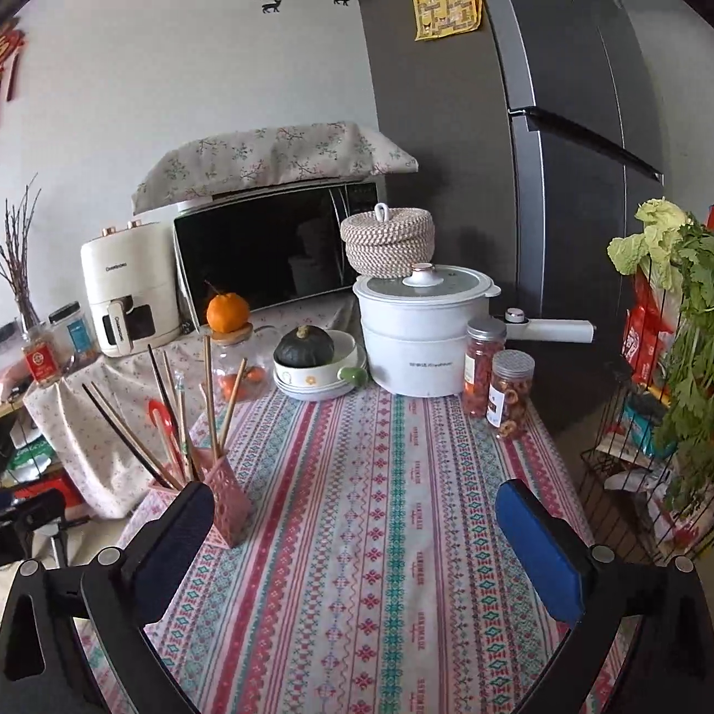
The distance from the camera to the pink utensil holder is 35.8 centimeters.
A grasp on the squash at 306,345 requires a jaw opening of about 10.0 centimeters.
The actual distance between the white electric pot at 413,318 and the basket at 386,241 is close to 14.1 centimeters.
